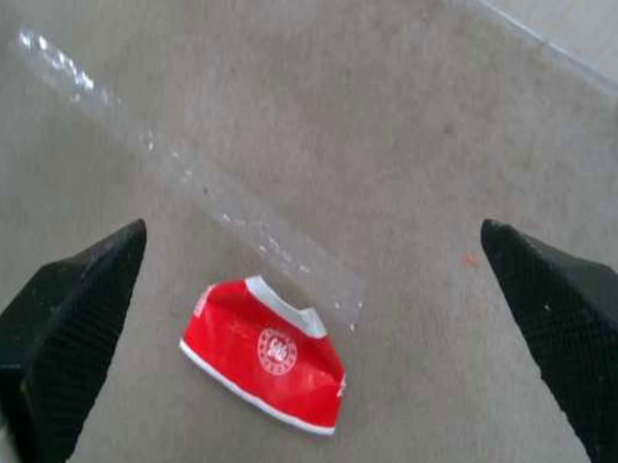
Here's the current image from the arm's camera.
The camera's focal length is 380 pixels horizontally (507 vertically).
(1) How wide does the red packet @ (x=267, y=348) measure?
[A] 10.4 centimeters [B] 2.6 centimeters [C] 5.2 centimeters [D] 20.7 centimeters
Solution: [A] 10.4 centimeters
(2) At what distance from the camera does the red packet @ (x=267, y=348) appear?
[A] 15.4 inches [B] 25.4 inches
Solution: [A] 15.4 inches
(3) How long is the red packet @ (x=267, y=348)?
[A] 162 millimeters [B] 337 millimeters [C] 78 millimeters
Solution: [A] 162 millimeters
